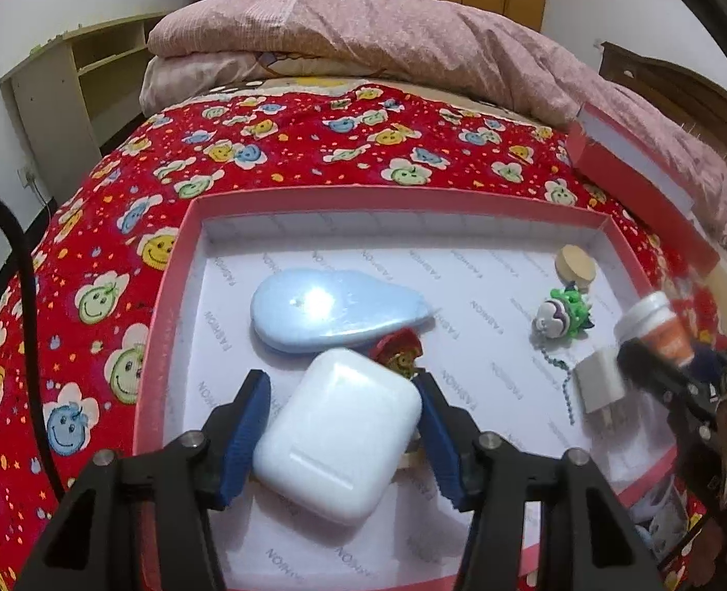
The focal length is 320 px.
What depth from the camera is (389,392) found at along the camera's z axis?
101mm

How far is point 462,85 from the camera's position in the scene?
504 mm

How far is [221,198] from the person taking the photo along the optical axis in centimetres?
14.0

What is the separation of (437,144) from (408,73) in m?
0.339

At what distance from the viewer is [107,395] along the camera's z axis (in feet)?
0.344

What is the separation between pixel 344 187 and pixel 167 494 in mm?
145

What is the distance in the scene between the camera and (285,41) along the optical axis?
1.406 feet

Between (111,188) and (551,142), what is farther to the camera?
(551,142)

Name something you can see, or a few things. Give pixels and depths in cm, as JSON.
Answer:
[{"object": "white earbud case", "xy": [338, 431], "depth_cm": 9.1}, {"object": "shallow pink box", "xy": [165, 306], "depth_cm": 10.9}, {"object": "white charger plug", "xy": [600, 382], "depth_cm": 12.1}]

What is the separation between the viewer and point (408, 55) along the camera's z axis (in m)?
0.460

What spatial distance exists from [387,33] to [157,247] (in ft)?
1.908

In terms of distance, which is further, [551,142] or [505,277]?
[551,142]

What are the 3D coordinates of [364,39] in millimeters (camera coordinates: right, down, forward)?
(13, -470, 442)

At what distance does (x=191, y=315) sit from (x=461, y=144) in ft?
1.010

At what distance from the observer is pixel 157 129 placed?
29.4 centimetres

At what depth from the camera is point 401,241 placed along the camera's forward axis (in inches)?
6.89

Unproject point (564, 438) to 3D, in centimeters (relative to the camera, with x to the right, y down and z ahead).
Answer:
(10.2, 7.0, 12.3)

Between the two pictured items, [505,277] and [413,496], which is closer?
[413,496]
